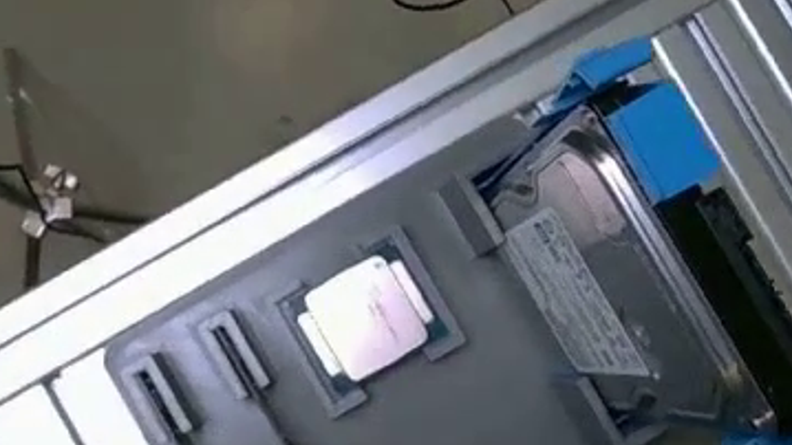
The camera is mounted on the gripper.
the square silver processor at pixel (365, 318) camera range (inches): 14
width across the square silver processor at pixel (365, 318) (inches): 2
